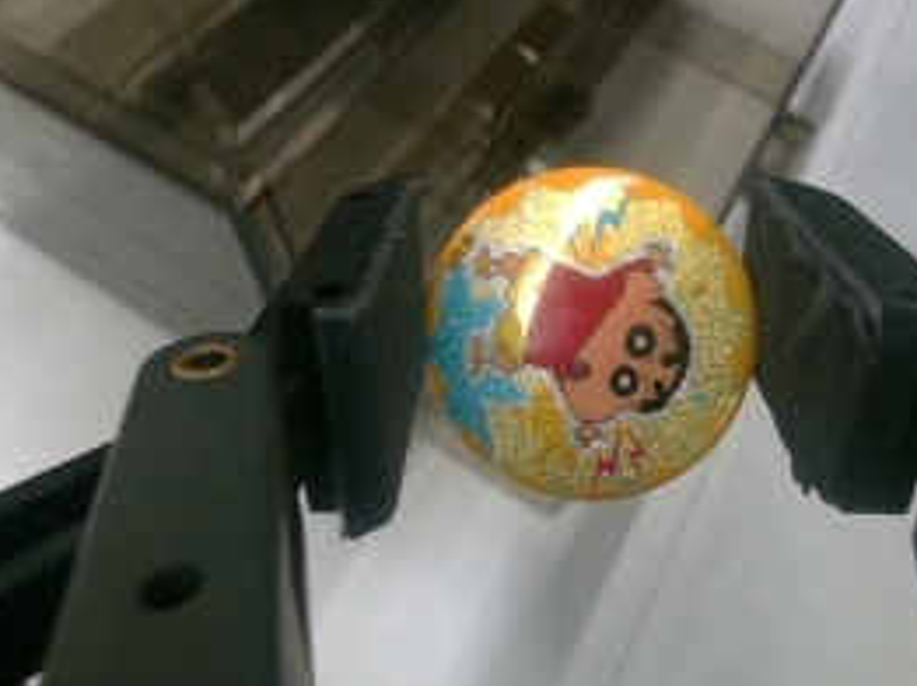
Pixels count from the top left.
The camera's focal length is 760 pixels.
0.02 m wide hole, the round cartoon badge seen at 589,299 pass or not
(Y/N)
Answer:
N.
